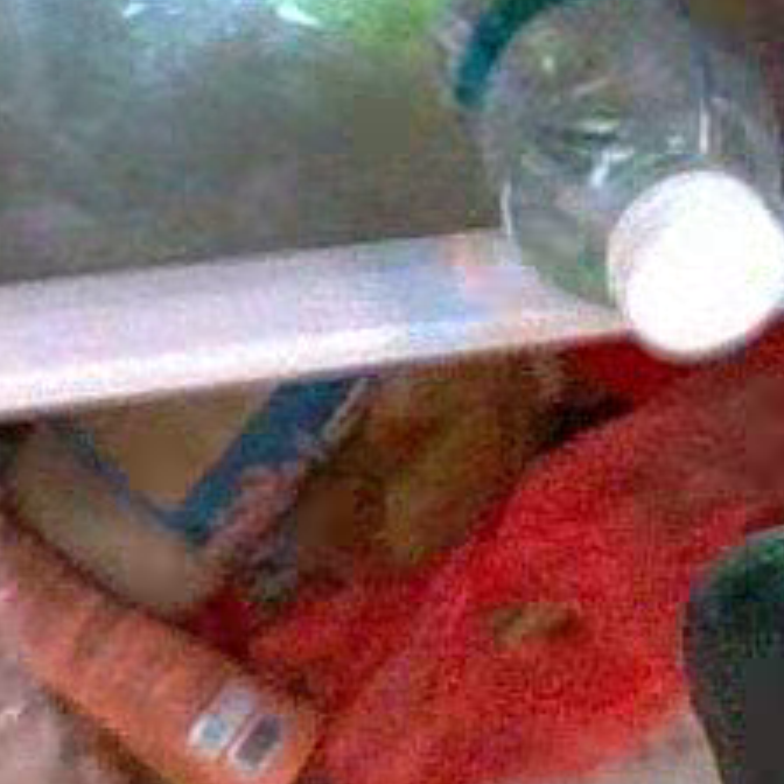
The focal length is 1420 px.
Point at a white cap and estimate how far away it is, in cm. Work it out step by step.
Position in the image: (694, 250)
Endpoints: (650, 191), (747, 337)
Span in pixels = sqrt((747 - 650)^2 + (337 - 191)^2) = 175 px
Physical span ≈ 3.1 cm
Distance = focal length * physical span / span in pixels = 1420 * 3.1 / 175 = 25.2 cm
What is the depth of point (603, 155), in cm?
26.6
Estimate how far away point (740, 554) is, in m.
0.099
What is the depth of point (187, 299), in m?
0.290
